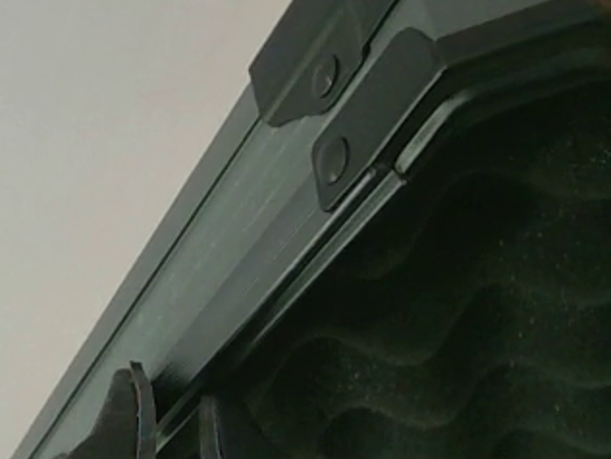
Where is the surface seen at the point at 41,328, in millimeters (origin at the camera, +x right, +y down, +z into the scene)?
(-180, 68, 555)

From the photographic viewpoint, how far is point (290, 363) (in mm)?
120

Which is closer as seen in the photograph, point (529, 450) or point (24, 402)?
point (529, 450)

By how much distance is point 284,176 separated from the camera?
113mm

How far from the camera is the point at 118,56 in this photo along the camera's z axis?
0.40 metres

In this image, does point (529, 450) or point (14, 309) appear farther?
point (14, 309)

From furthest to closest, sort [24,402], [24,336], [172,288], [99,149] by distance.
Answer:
[24,402]
[24,336]
[99,149]
[172,288]

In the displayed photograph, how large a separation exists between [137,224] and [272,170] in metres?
0.41

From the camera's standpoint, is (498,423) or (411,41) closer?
(411,41)

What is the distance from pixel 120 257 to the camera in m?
0.53

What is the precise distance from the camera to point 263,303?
0.11 meters

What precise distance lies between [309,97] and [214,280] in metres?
0.03

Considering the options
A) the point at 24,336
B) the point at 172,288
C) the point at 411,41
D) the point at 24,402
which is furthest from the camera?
the point at 24,402

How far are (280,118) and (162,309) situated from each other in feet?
0.14

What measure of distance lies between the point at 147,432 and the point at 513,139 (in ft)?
0.19

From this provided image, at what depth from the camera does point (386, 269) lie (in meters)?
0.11

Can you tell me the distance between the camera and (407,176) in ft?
0.32

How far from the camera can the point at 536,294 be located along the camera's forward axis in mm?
124

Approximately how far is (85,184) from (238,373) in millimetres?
366

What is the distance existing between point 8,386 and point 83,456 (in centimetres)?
53.8

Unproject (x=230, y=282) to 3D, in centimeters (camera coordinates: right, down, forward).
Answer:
(-1.1, 0.7, 12.0)

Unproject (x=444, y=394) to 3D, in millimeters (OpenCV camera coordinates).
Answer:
(21, 26, 137)

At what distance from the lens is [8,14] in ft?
1.15
